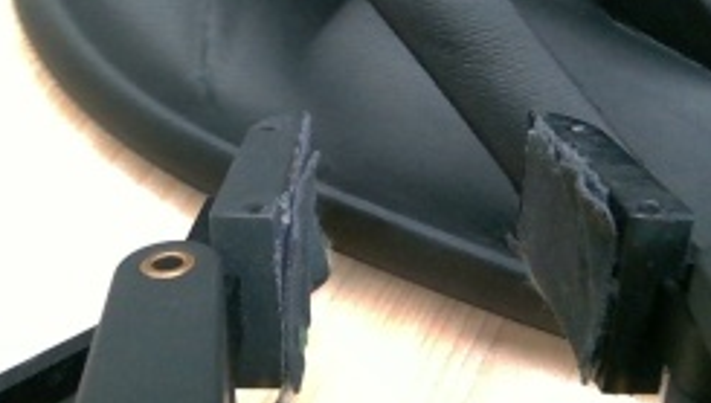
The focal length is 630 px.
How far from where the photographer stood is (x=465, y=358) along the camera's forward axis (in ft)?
0.535

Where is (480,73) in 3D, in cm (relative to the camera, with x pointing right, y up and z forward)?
(2.3, 2.4, 11.6)

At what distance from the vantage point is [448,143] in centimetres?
14.9

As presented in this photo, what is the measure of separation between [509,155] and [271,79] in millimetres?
64

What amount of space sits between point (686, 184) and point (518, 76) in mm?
81

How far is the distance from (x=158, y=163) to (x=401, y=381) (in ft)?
0.262

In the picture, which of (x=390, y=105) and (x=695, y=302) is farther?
(x=390, y=105)

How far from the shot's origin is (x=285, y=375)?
0.269 feet

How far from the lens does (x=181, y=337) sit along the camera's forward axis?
0.204 feet

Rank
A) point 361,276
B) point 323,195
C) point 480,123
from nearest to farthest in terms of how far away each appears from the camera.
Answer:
point 480,123, point 323,195, point 361,276

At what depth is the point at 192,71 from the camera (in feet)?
0.495

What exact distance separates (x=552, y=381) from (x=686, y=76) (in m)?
0.099

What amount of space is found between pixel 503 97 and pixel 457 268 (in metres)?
0.047

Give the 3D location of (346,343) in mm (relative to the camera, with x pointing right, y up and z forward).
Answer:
(-2, -34, 157)

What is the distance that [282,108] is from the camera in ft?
0.495

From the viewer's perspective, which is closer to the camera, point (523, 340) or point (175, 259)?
point (175, 259)

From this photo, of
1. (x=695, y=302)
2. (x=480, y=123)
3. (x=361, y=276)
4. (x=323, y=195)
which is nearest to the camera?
(x=695, y=302)

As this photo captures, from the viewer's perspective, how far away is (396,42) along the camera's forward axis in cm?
16.2

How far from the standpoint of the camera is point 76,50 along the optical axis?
0.494 ft

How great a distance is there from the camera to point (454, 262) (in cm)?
14.7

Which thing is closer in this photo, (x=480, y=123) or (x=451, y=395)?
(x=480, y=123)

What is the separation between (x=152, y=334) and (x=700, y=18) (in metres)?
0.182

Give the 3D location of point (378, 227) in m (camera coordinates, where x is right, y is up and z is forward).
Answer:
(0.005, -0.006, 0.144)
